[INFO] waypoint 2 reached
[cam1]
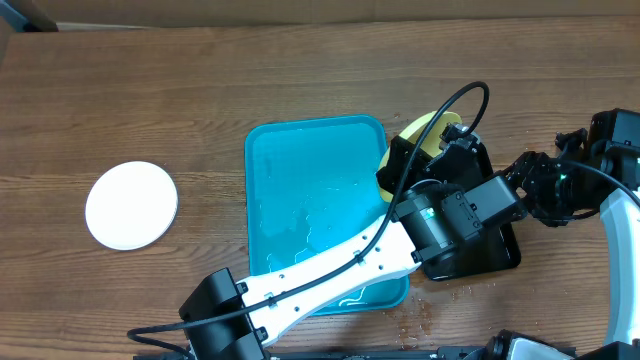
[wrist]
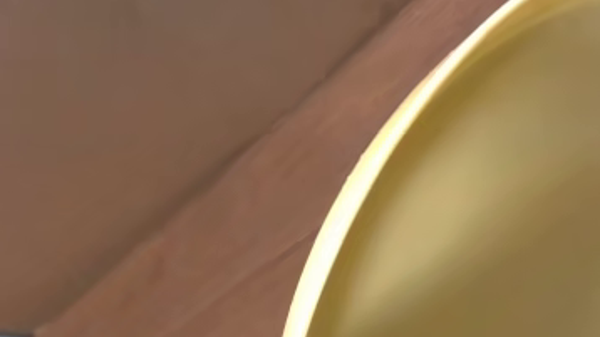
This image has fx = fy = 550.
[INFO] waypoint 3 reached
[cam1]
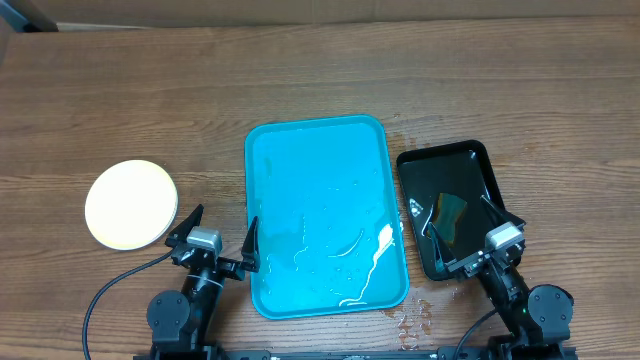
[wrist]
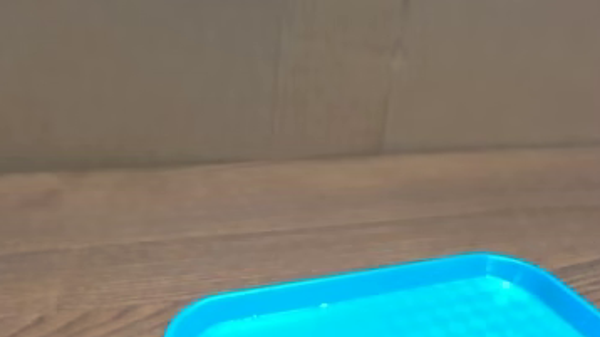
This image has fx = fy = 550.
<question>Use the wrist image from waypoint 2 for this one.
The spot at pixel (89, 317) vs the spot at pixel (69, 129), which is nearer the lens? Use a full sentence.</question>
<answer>Between the spot at pixel (89, 317) and the spot at pixel (69, 129), the one closer to the camera is the spot at pixel (69, 129).</answer>
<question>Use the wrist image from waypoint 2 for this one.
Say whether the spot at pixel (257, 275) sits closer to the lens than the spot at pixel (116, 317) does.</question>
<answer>yep</answer>
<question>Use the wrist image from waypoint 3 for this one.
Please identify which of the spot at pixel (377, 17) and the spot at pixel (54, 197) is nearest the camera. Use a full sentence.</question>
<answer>Of the spot at pixel (377, 17) and the spot at pixel (54, 197), the camera is closer to the spot at pixel (54, 197).</answer>
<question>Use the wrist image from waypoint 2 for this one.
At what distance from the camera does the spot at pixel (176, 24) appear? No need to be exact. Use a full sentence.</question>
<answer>The z-distance from the camera to the spot at pixel (176, 24) is 52cm.</answer>
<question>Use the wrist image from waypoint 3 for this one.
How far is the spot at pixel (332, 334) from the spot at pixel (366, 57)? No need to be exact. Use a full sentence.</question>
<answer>As the crow flies, the spot at pixel (332, 334) to the spot at pixel (366, 57) is 36cm.</answer>
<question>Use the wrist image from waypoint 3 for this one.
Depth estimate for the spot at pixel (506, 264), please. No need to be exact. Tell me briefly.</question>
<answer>The scene depth at the spot at pixel (506, 264) is 44cm.</answer>
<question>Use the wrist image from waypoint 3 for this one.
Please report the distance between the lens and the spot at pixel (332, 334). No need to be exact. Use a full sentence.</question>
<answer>In camera coordinates, the spot at pixel (332, 334) has a depth of 37cm.</answer>
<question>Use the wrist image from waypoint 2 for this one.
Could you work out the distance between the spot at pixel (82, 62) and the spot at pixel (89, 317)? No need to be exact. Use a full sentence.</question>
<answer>The spot at pixel (89, 317) lies at a distance from the spot at pixel (82, 62) of about 38cm.</answer>
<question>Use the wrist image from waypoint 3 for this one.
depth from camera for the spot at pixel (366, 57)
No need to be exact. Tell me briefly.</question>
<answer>The spot at pixel (366, 57) sits 63cm from the camera.</answer>
